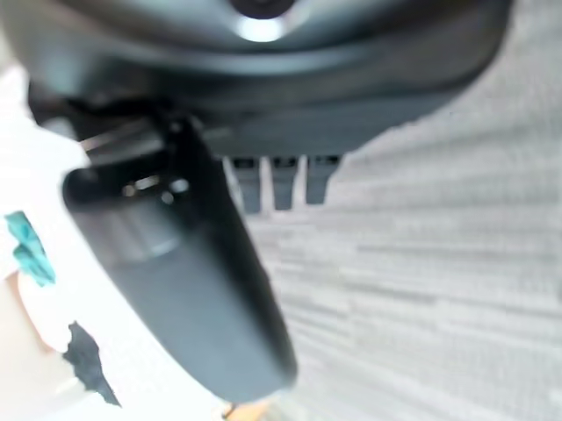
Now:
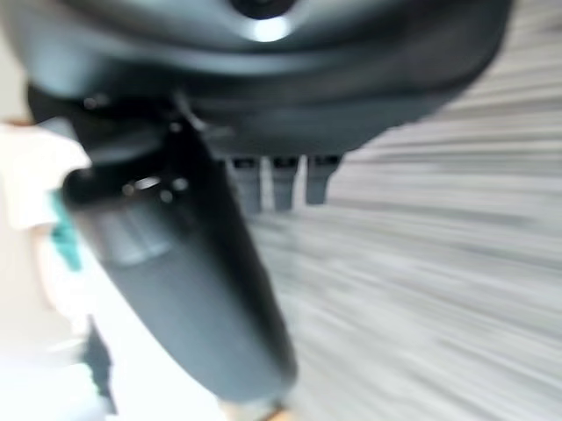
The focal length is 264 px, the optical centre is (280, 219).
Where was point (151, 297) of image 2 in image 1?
on the gripper
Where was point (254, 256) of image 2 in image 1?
on the gripper
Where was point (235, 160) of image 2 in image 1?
on the gripper
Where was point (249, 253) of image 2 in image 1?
on the gripper
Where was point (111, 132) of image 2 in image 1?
on the gripper
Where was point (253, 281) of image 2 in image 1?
on the gripper
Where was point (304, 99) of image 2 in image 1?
on the gripper
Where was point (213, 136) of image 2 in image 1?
on the gripper
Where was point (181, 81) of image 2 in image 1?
on the gripper
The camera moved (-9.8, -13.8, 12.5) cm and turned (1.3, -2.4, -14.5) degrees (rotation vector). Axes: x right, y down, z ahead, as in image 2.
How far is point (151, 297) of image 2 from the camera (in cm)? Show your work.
Same point in image 1: it moves with the camera, so can't triangulate
Depth by eye: about 6.6 cm
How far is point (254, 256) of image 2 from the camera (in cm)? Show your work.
Same point in image 1: it moves with the camera, so can't triangulate
Depth by eye: about 7.4 cm
